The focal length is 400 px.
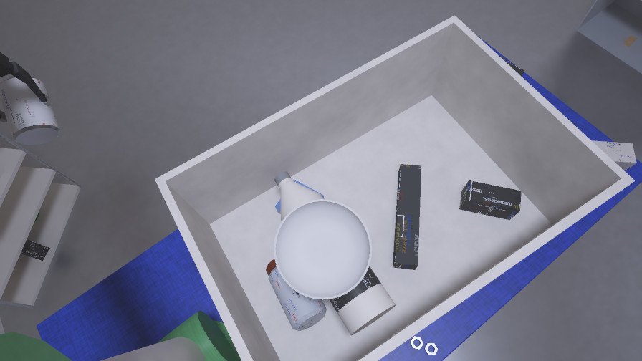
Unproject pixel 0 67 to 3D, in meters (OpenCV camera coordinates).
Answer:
(-0.484, -0.170, 0.599)

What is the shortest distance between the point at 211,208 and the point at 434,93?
0.552 m

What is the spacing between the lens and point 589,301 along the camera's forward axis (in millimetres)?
1557

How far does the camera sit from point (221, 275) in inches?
24.98

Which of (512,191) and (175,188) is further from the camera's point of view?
(512,191)

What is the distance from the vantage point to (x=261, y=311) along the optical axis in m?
0.746

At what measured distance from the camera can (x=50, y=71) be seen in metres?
2.246

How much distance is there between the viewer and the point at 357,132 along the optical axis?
0.863 meters

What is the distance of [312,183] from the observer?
847 millimetres

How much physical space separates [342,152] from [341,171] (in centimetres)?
4.7

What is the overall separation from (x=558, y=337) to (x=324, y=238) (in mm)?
1344

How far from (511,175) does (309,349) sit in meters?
0.525

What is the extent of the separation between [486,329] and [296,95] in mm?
1375

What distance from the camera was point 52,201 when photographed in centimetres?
188.2

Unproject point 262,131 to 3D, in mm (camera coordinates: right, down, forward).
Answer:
(-98, -82, 665)

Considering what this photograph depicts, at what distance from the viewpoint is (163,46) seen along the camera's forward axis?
2.264 meters

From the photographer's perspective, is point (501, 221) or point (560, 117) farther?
point (501, 221)

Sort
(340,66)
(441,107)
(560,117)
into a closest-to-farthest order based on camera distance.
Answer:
(560,117), (441,107), (340,66)

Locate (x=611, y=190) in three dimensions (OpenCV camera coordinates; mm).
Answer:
(418, 15, 572)

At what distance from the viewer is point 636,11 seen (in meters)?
2.100

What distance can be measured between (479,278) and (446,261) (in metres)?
0.229

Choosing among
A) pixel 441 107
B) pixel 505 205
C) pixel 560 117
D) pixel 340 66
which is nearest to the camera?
pixel 560 117

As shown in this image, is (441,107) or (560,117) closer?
(560,117)
